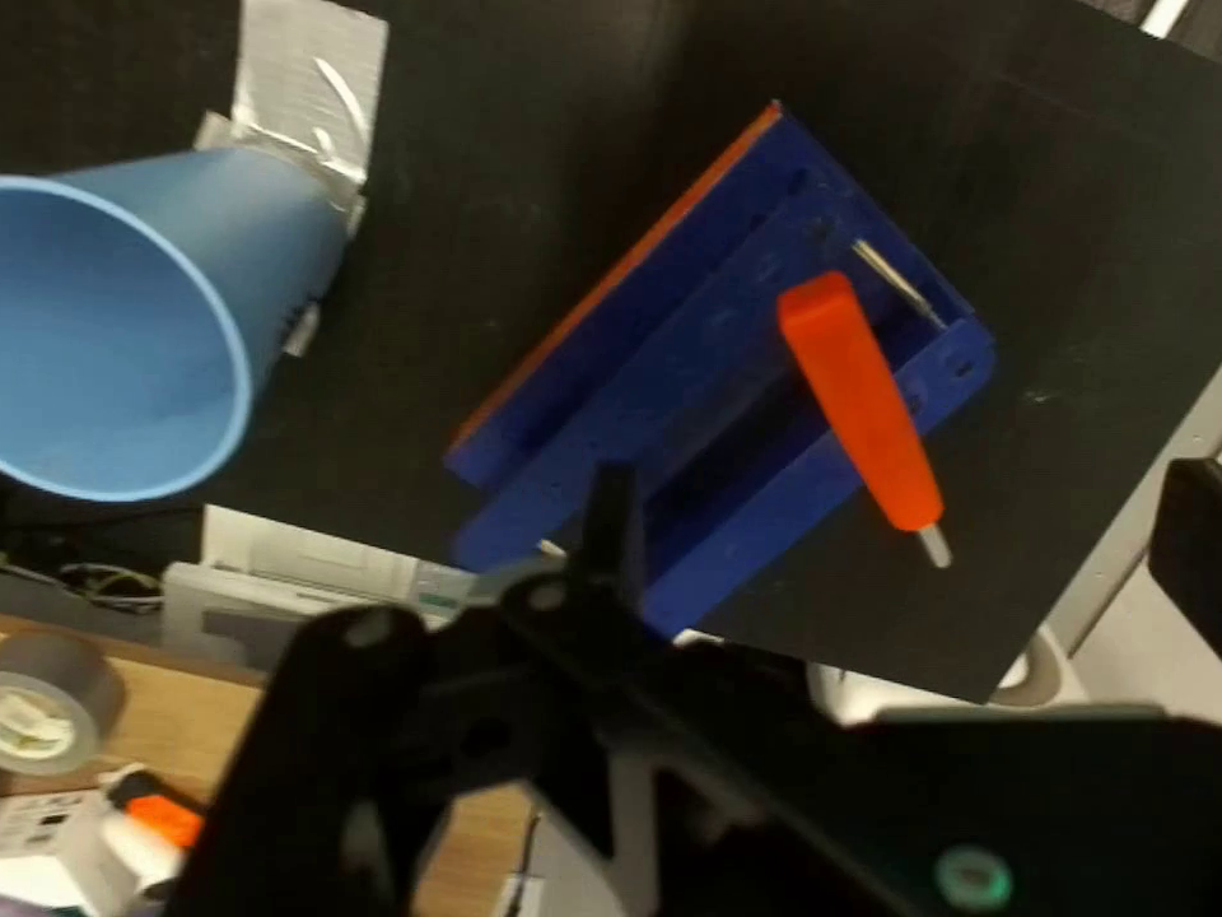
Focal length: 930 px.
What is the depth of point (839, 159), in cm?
39.0
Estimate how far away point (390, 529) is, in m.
0.452
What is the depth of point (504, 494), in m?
0.358
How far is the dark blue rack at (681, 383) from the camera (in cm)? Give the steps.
Actual size ~ 11.9 cm
Opposite edges: (583, 302), (814, 525)
Size in pixels = sqrt((814 - 583)**2 + (525 - 302)**2) = 321 px
Depth = focal length * actual size / size in pixels = 930 * 11.9 / 321 = 34.5 cm
